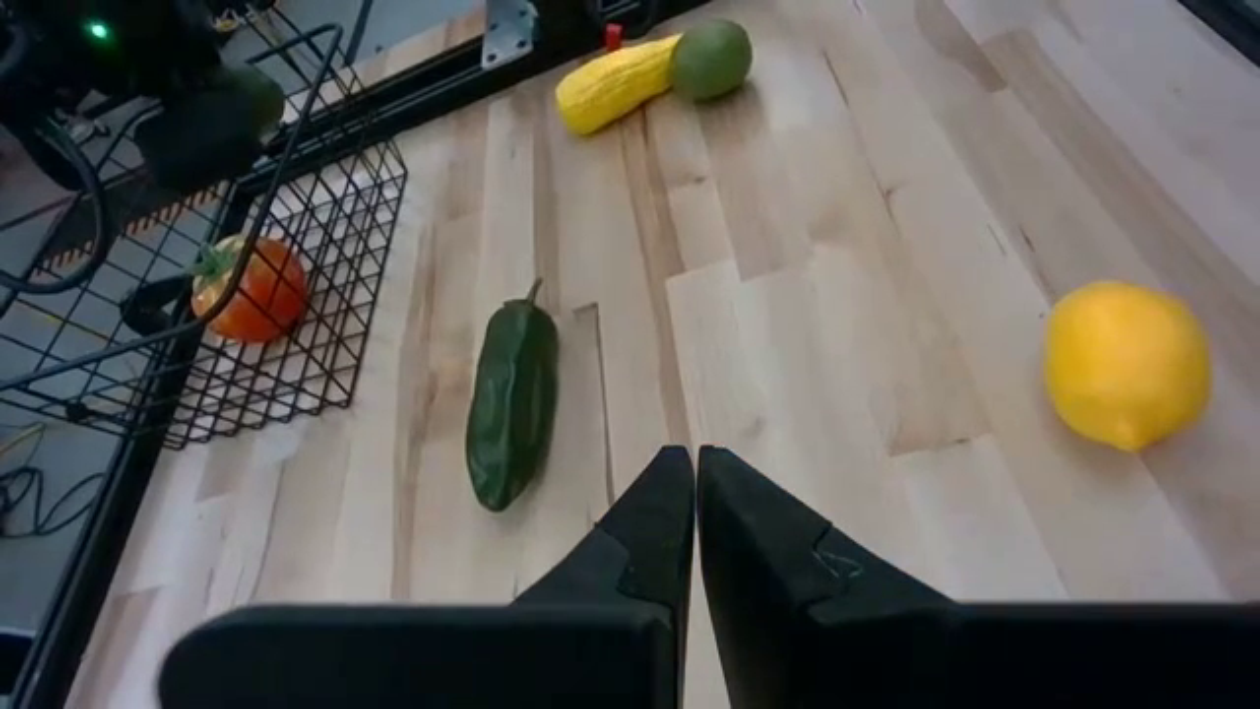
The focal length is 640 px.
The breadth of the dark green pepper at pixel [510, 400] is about 45mm.
